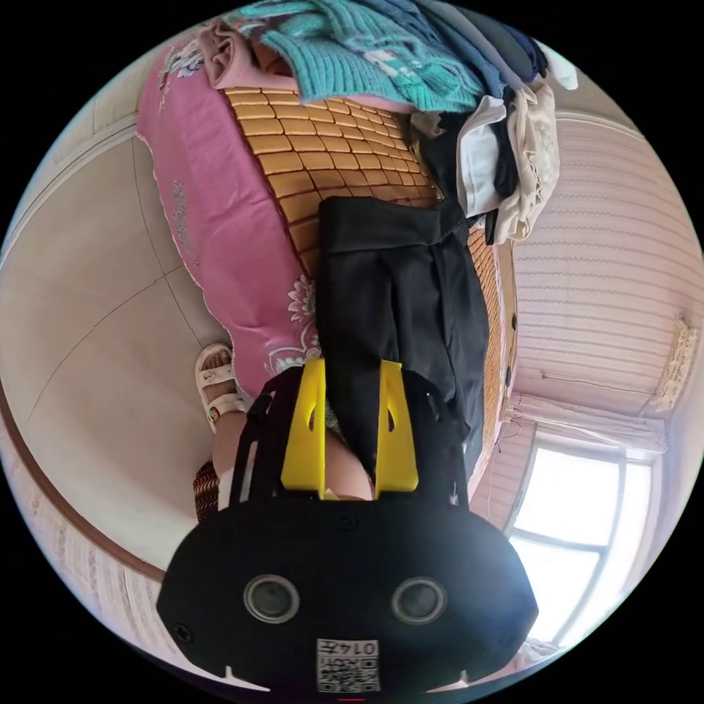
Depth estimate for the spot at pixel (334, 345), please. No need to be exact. 18 cm
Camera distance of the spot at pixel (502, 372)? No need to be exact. 117 cm
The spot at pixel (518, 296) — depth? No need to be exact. 169 cm
